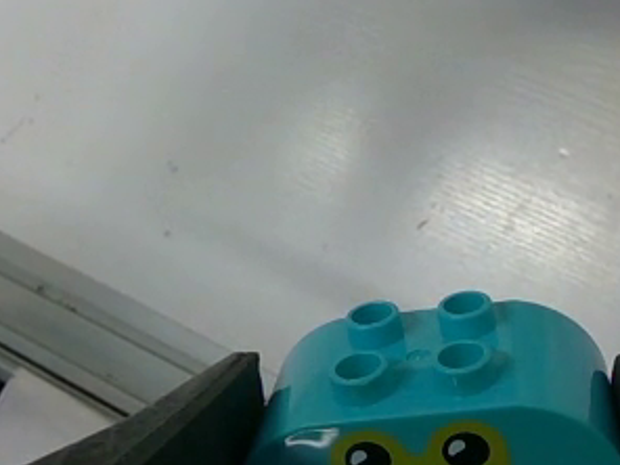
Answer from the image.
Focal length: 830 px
depth at the surface at column 105, row 288: 53.0 centimeters.
distance from the surface at column 363, row 319 to the surface at column 38, row 271: 44.8 centimeters.
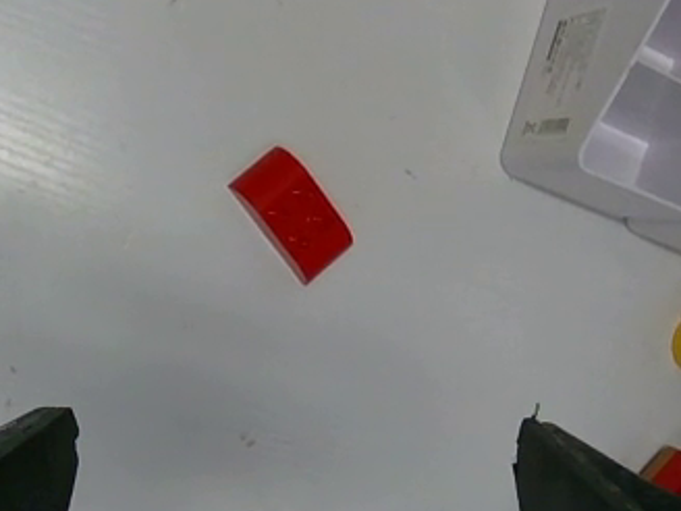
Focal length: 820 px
depth at the surface at column 611, row 183: 39.7 centimeters.
distance from the surface at column 509, row 360 to the surface at column 611, row 183: 11.9 centimeters.
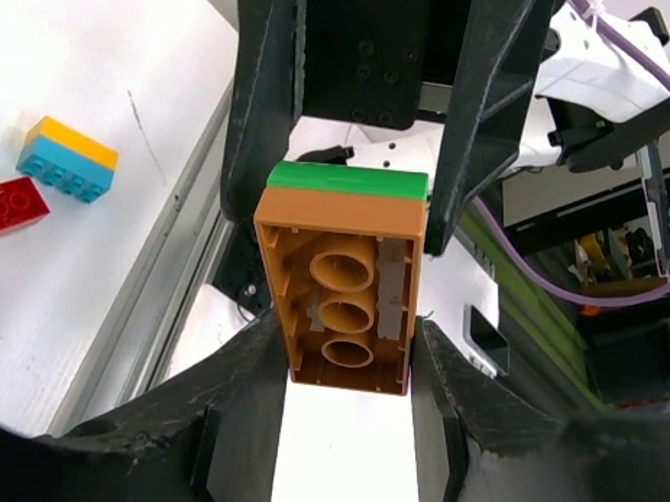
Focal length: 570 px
depth at the surface at column 242, row 77: 14.4 centimeters.
distance from the surface at column 541, row 243 to the surface at column 540, row 400: 109.1 centimeters.
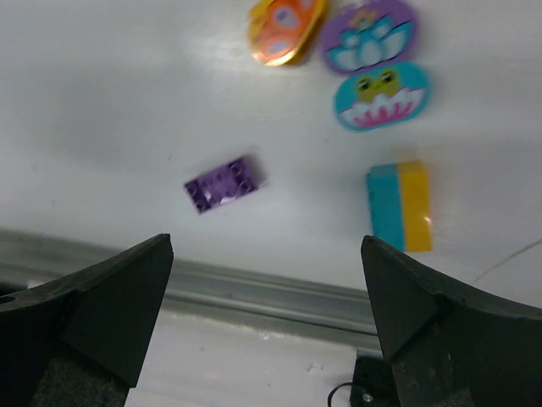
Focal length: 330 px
depth at the surface at column 397, row 103: 21.9 centimeters.
distance from the surface at column 340, row 311 to the surface at column 96, row 181: 28.0 centimeters.
